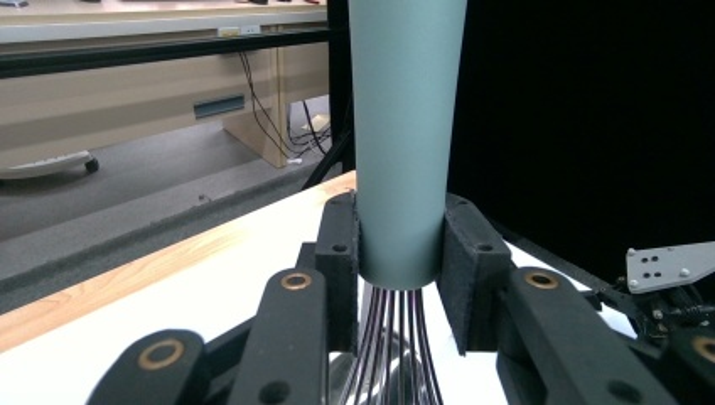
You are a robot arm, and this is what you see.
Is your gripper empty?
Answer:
No, it is gripping something.
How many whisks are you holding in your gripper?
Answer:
You are holding one whisk.
which is nearer, pixel column 671, row 120 or the whisk seen at column 402, row 142
Answer:
The whisk seen at column 402, row 142.
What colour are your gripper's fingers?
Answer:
Black
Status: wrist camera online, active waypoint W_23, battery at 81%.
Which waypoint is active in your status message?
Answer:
W_23
is pixel column 103, row 208 further away than 700 mm from cam
Answer:
Yes.
